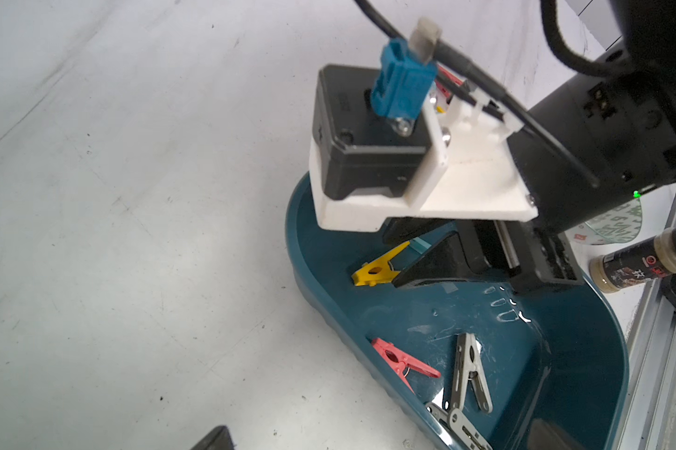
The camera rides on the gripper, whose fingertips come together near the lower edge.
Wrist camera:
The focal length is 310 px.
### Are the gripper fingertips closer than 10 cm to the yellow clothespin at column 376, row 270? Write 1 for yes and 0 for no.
0

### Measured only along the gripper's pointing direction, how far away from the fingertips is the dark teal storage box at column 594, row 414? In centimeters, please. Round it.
8 cm

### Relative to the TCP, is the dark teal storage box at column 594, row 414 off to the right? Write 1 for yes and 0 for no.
1

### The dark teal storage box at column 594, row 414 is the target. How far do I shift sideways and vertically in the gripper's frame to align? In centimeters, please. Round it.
right: 15 cm and down: 10 cm

